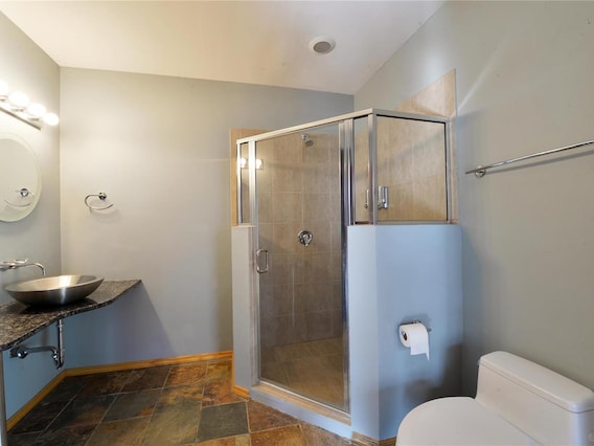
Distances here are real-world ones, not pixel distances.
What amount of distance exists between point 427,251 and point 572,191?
2.05 feet

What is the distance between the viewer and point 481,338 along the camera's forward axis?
1390mm

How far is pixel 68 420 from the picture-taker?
1.58 m

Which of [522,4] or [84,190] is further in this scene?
[84,190]

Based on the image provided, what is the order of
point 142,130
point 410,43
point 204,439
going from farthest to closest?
point 142,130 > point 410,43 > point 204,439

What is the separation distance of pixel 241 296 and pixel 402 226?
1.20 meters

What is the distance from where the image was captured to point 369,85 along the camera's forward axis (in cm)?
234

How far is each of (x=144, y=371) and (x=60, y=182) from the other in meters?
1.73

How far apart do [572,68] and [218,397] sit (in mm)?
2620

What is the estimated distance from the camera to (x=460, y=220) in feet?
4.93

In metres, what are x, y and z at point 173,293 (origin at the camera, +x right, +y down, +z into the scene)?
(-1.11, 0.63, 2.22)

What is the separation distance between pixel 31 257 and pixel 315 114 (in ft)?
8.47

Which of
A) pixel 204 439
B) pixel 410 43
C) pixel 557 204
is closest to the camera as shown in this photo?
pixel 557 204

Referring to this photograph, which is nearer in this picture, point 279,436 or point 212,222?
point 279,436

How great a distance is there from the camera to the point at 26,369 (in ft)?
5.38

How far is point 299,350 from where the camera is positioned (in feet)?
7.54

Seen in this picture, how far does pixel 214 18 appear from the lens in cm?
159

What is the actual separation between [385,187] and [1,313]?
233 centimetres

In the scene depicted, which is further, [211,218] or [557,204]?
[211,218]

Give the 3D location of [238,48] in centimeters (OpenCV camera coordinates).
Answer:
(-44, -132, 188)

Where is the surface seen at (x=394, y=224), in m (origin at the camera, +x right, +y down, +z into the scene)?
(0.56, 0.01, 1.45)

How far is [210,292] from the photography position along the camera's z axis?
229 cm

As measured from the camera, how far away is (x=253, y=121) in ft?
7.83
